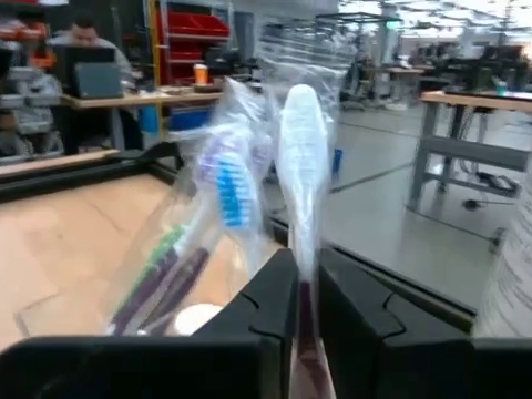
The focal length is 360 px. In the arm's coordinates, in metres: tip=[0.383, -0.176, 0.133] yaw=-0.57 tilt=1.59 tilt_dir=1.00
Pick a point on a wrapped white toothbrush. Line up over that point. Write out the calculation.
Wrapped white toothbrush: at (302, 144)
Spot straight below the gripper: (302, 261)
Gap right in the picture ≈ 0.000 m
Gap up in the picture ≈ 0.017 m
Picture right, in the arm's axes = (cos(yaw), sin(yaw)) = (cos(-0.57), sin(-0.57)) = (0.842, -0.540)
Picture up, in the arm's axes = (-sin(yaw), cos(yaw)) = (0.540, 0.842)
Move = gap right × picture right + gap up × picture up = 0.000 × (0.842, -0.540) + 0.017 × (0.540, 0.842) = (0.009, 0.014) m
New position = tip + move = (0.383, -0.176) + (0.009, 0.014) = (0.392, -0.162) m
Distance to move = √(0.009² + 0.014²) = 0.017 m
Already lined up (within 0.02 m)? 0.017 < 0.02, so yes
